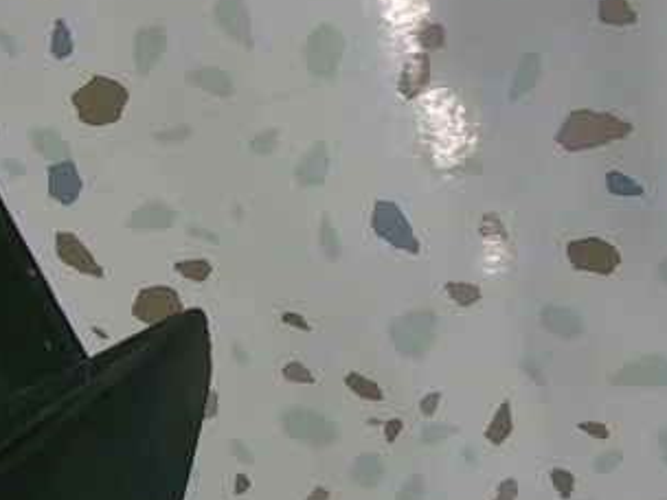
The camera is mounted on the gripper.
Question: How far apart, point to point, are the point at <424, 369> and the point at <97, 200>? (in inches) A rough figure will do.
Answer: 5 in

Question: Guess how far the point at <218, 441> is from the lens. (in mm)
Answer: 321 mm

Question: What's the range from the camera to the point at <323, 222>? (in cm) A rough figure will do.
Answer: 27 cm

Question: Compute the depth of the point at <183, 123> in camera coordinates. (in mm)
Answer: 269 mm

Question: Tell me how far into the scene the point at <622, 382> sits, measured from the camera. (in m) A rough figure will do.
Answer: 0.27 m

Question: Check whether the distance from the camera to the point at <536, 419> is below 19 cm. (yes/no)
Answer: no

